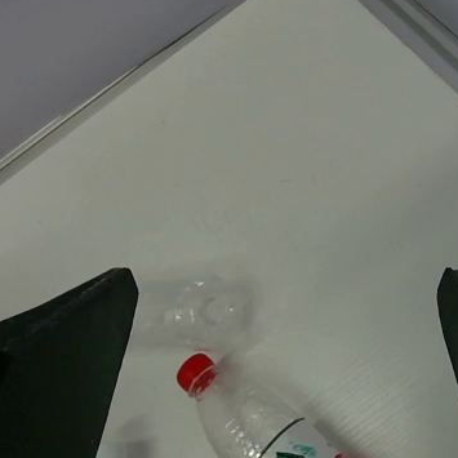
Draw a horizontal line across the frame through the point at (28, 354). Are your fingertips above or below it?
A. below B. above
B.
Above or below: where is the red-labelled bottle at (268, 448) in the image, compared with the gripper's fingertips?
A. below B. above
A.
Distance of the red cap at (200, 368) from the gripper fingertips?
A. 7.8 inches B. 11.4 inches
B.
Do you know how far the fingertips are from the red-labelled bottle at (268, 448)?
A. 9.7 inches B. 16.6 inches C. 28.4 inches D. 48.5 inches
A.
